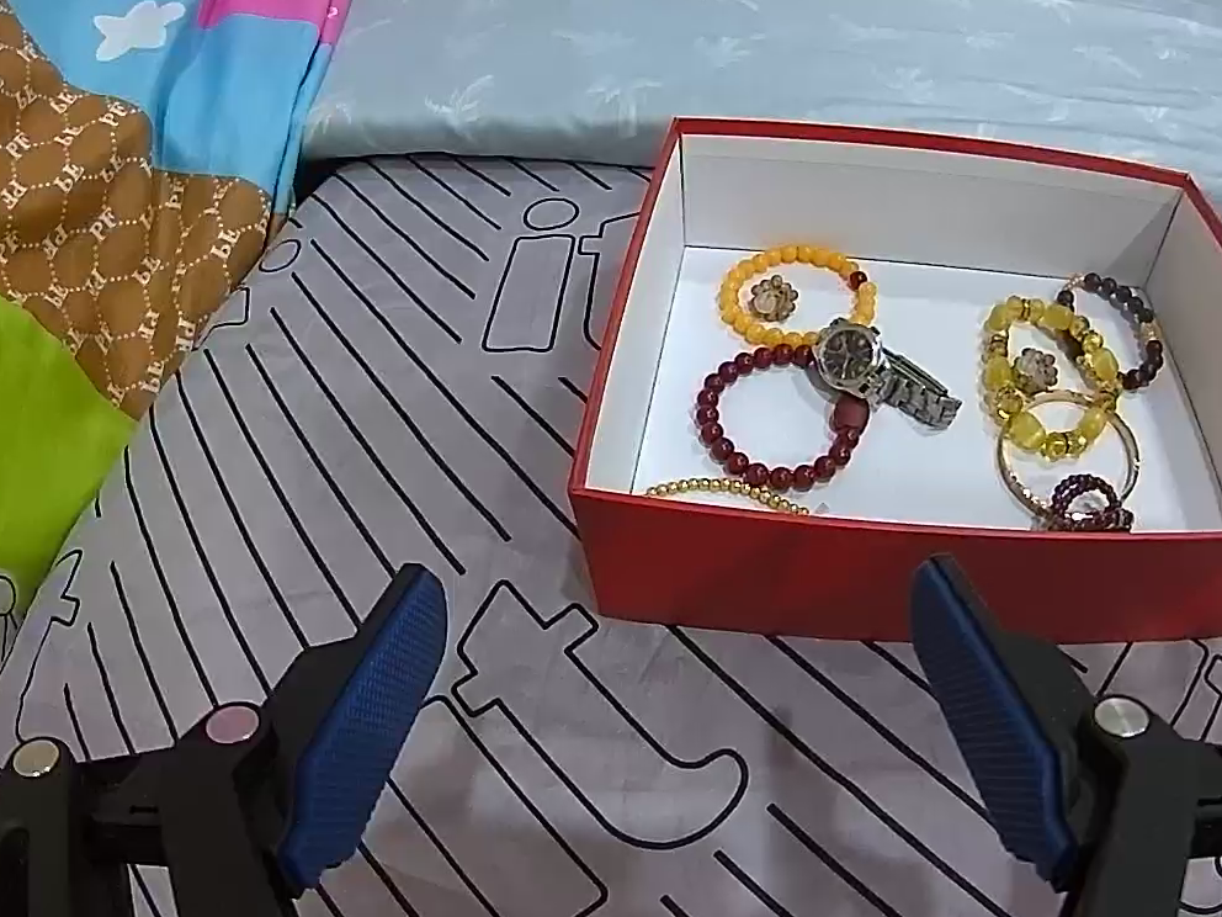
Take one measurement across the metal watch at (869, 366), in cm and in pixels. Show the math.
Real size: about 5.6 cm
Edges: (815, 345), (960, 402)
Size in pixels = sqrt((960 - 815)^2 + (402 - 345)^2) = 156 px
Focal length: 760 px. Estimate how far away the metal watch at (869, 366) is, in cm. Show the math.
Depth = focal length * real size / size in pixels = 760 * 5.6 / 156 = 27.3 cm
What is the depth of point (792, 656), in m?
0.203
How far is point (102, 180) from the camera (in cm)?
30.9
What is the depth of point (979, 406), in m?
0.265
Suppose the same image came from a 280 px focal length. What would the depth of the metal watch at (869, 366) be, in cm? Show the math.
Depth = focal length * real size / size in pixels = 280 * 5.6 / 156 = 10.1 cm
